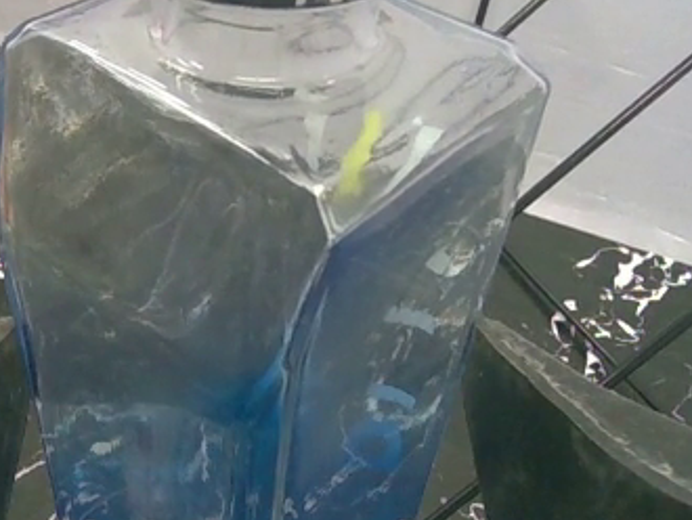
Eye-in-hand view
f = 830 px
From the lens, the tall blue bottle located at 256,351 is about 10.5 cm away.
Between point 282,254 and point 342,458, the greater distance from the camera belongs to point 342,458.
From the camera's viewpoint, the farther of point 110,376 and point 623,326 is point 623,326.
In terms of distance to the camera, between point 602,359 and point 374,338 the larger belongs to point 602,359.
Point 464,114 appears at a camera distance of 10.3 cm.
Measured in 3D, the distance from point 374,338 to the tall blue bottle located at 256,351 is 1.7 cm.
